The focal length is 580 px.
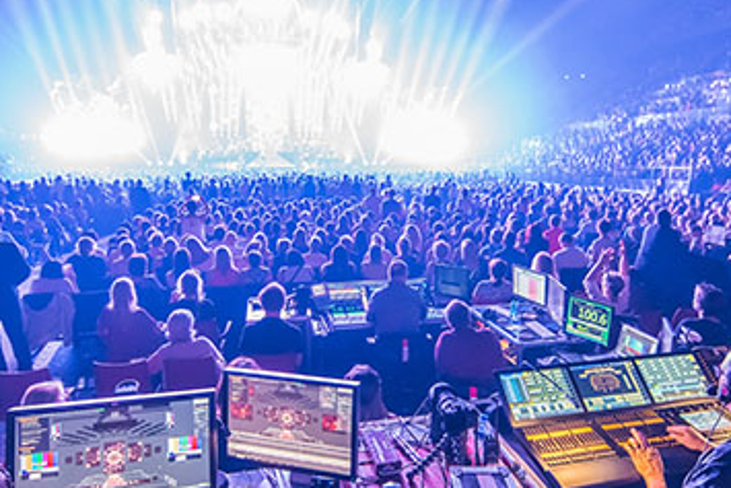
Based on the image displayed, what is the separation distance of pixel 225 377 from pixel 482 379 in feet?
9.23

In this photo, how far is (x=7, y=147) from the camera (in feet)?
122

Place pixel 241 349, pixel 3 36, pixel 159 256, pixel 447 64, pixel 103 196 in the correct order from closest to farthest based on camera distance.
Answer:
pixel 241 349, pixel 159 256, pixel 103 196, pixel 3 36, pixel 447 64

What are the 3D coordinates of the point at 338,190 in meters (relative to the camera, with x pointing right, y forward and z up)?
(-1.06, 23.36, 2.20)

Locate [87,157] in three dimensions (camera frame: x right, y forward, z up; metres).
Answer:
(-19.59, 41.19, 6.18)

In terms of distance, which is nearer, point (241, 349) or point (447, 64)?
point (241, 349)

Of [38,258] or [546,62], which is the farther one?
[546,62]

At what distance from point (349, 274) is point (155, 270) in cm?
306

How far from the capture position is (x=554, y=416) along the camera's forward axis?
424 centimetres

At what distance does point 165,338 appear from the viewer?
6580 mm

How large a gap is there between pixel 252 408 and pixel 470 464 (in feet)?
5.09

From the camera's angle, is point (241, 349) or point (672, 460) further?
point (241, 349)

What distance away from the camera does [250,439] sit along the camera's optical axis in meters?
3.62

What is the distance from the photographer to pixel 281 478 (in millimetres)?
3776

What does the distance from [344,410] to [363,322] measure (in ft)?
12.3

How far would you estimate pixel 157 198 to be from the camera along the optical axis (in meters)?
23.3

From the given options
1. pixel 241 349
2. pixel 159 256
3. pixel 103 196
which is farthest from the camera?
pixel 103 196

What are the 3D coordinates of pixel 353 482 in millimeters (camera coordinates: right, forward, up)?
(-73, 3640, -1463)

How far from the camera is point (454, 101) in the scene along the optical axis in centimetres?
4367

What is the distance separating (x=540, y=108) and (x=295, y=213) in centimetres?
2971

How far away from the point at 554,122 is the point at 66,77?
32.7m

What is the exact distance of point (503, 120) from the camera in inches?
1639

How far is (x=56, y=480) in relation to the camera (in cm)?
314
